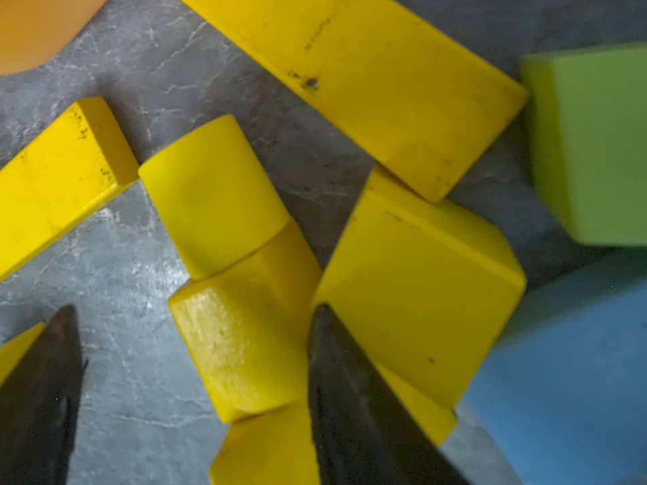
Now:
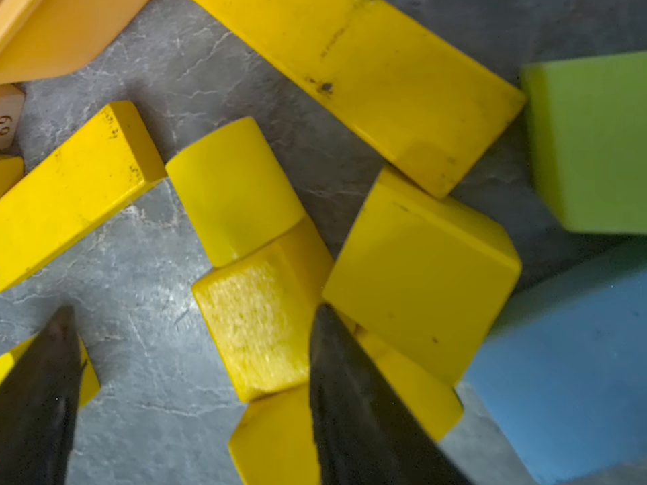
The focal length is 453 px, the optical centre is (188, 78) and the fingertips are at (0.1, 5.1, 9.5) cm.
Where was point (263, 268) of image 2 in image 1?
[245, 280]
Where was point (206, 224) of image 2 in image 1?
[184, 231]
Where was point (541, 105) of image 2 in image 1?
[547, 104]
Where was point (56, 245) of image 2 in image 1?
[25, 252]
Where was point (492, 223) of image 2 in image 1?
[490, 227]
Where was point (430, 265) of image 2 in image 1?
[427, 279]
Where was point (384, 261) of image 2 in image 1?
[377, 273]
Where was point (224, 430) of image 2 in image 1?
[208, 443]
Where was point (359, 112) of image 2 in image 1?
[348, 110]
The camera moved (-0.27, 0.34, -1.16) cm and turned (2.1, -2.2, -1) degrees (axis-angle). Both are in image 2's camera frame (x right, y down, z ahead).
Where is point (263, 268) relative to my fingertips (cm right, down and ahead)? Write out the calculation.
Same point in image 1: (245, 280)
Lens distortion: small
Without the rotation = (245, 280) rotated by (-2.1, 2.2, 1) degrees = (260, 303)
Shift in y = 303 - 268 = 35 px
Pixels from centre = 303 - 78 = 225 px
Depth = (focal length * move down - pixels from centre * move ahead) / shift = (453 * 0.34 - 225 * (-1.16)) / 35 = (154.02 - (-261)) / 35 = 415.02 / 35 = 11.9 cm
Right of the camera ≈ 2.0 cm
Down from the camera ≈ 4.7 cm
Offset = (right, down, depth) - fingertips = (2.0, 4.7, 11.9) - (0.1, 5.1, 9.5) = (1.9, -0.4, 2.4) cm
Between the fingers? no
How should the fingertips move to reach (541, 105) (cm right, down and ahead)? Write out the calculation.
Same point in image 1: (547, 104)
Lens distortion: small
Without the rotation = (547, 104) rotated by (-2.1, 2.2, 1) degrees = (577, 128)
Shift in x = 577 - 541 = 36 px
Pixels from centre = 577 - 188 = 389 px
Depth = (focal length * move right - pixels from centre * move ahead) / shift = (453 * (-0.27) - 389 * (-1.16)) / 36 = (-122.31 - (-451.24)) / 36 = 328.93 / 36 = 9.1 cm
Right of the camera = (x - centre x) * depth / focal length = (541 - 188) * 9.1 / 453 = 7.1 cm
Down from the camera = (y - centre y) * depth / focal length = (105 - 78) * 9.1 / 453 = 0.5 cm
Offset = (right, down, depth) - fingertips = (7.1, 0.5, 9.1) - (0.1, 5.1, 9.5) = (7.0, -4.6, -0.4) cm
Between the fingers? no
